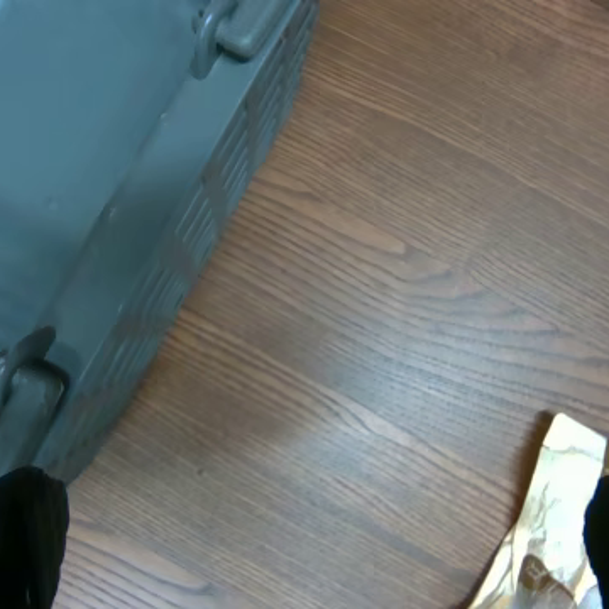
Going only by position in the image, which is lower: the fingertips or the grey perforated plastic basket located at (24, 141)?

The fingertips.

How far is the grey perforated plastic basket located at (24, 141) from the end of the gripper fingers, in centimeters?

39.5 centimetres.

